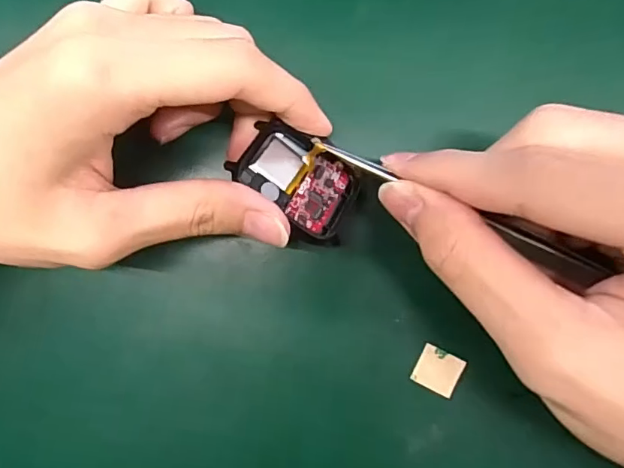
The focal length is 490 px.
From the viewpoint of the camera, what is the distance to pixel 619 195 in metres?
0.13

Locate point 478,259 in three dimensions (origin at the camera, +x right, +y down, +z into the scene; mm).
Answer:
(46, 7, 152)

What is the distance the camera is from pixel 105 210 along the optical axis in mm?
147

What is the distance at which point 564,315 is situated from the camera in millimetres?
145

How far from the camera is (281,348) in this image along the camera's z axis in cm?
20.2

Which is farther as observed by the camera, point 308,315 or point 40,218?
point 308,315

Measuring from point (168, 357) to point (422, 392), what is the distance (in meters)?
0.10

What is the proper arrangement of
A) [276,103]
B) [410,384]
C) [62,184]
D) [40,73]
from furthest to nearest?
[410,384] → [276,103] → [62,184] → [40,73]

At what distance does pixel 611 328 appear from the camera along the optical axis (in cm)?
14.3

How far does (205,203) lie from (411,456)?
125 mm

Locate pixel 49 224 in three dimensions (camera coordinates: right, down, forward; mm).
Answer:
(-82, -3, 141)

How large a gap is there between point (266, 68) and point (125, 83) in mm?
47

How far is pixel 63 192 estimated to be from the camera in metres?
0.14

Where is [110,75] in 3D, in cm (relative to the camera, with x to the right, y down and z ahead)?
(-5.6, -4.4, 12.4)

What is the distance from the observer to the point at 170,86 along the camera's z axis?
13.6cm

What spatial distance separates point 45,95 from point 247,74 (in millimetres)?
60

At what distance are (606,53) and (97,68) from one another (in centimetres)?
20.2

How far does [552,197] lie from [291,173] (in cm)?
8.2

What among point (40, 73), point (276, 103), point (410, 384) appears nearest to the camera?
point (40, 73)

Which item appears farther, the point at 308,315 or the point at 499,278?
the point at 308,315

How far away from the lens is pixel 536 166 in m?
0.14

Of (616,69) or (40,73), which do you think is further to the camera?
(616,69)

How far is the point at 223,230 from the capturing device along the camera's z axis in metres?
0.16
